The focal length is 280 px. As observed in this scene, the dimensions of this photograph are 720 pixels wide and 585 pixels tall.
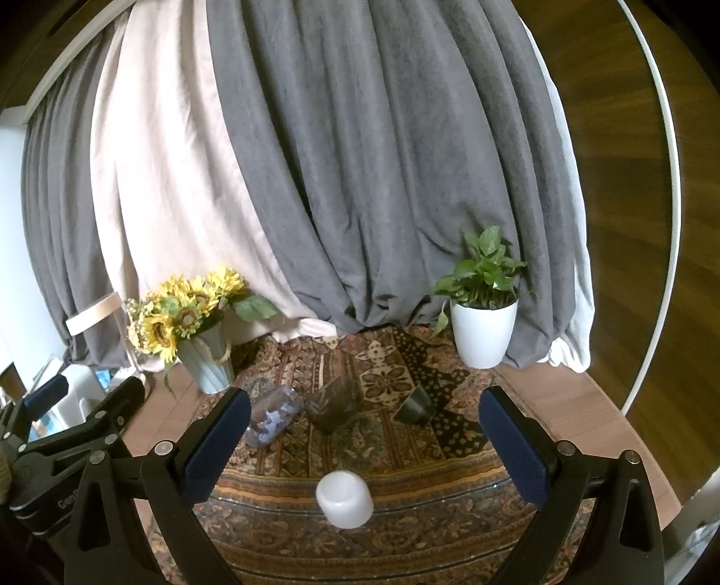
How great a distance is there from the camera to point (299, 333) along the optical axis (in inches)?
28.33

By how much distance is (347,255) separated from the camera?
58.0cm

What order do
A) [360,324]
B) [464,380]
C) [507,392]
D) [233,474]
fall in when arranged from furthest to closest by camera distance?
[360,324] → [464,380] → [507,392] → [233,474]

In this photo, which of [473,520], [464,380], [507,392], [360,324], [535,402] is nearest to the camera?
[473,520]

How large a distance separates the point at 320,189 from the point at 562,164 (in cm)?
46.7

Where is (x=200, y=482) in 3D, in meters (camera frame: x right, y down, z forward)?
(-0.049, 0.053, 0.061)

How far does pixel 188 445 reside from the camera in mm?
66

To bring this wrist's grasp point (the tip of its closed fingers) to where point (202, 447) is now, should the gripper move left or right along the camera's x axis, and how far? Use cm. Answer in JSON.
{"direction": "left", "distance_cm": 5.1}

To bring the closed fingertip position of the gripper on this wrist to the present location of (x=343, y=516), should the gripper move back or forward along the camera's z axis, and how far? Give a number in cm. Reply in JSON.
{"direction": "forward", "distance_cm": 13.2}

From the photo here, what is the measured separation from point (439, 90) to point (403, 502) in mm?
671

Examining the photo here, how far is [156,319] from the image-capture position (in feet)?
1.331

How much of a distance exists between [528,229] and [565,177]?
0.136 m

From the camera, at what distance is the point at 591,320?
0.424 meters

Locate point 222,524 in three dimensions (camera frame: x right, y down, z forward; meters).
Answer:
(-0.204, 0.313, 0.270)

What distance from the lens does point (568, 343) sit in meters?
0.489

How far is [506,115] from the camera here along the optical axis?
341 millimetres

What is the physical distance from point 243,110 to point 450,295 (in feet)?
1.878

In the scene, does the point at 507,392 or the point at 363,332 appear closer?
the point at 507,392

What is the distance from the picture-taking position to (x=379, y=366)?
60.7cm

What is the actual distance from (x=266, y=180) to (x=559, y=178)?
55.4 cm

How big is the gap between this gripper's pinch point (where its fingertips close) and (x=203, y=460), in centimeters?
8.2

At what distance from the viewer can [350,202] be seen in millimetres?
548

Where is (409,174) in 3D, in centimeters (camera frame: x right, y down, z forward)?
(10.0, -29.1, 55.1)

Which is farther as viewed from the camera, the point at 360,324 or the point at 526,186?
the point at 360,324

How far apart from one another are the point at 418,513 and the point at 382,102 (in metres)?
0.650

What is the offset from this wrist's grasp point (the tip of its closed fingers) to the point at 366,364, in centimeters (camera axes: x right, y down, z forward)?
(0.7, 9.0, 49.1)

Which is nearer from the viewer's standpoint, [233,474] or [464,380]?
[233,474]
